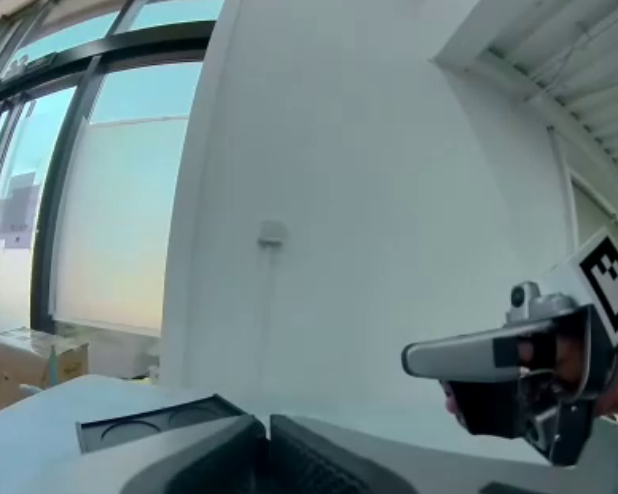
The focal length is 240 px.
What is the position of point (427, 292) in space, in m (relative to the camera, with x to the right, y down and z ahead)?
(0.493, 0.171, 0.956)

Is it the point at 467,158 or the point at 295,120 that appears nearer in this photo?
the point at 295,120

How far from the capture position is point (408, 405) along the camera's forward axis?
86.0cm

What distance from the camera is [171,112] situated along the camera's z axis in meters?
1.257

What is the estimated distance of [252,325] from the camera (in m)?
0.804

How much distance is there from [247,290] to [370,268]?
46.8cm

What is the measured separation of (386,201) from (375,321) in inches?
18.65

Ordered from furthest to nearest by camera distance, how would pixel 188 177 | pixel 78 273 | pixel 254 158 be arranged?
pixel 78 273 > pixel 254 158 > pixel 188 177

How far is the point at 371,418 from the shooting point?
0.490m

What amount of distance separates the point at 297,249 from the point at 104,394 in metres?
0.748

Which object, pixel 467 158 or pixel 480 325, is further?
pixel 467 158

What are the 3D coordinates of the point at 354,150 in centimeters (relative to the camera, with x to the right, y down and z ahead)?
(18.9, -39.7, 99.9)

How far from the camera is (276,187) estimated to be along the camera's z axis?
910 millimetres

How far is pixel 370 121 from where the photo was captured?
104.3cm

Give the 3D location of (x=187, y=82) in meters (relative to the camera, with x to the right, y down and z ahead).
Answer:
(-0.716, -1.094, 1.322)

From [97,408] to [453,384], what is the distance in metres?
0.606

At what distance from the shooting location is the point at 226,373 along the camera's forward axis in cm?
75.4

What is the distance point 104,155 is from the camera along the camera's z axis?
44.79 inches

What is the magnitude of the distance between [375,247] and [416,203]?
0.283 m

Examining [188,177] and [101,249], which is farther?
[101,249]

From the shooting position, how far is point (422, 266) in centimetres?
96.9

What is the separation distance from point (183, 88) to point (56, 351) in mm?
1613

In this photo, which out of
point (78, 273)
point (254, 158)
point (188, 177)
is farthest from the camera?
point (78, 273)
